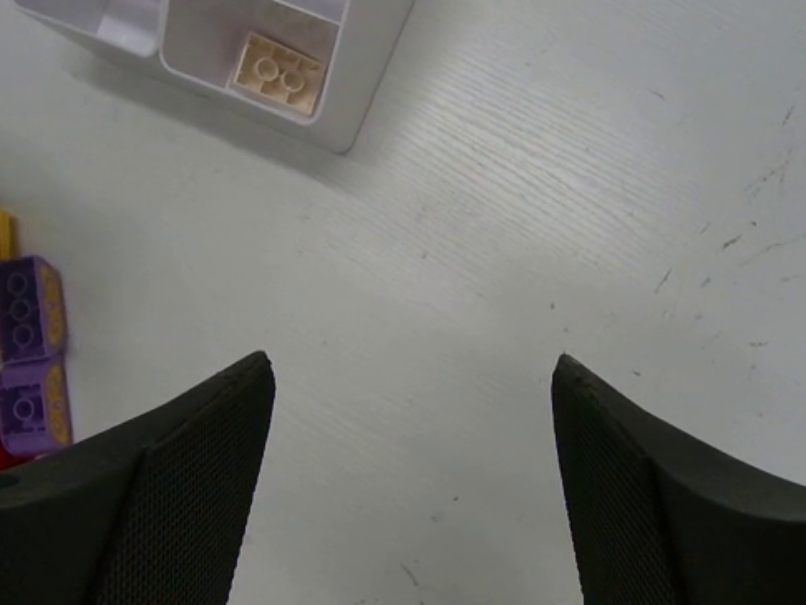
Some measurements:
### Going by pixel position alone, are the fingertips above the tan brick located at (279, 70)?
No.

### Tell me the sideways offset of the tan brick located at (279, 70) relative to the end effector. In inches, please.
My estimate is 3.5 in left.

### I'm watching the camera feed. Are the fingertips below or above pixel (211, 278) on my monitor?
In the 2D image, the fingertips are below pixel (211, 278).

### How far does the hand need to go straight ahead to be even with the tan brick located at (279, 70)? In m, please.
Looks like 0.264 m.

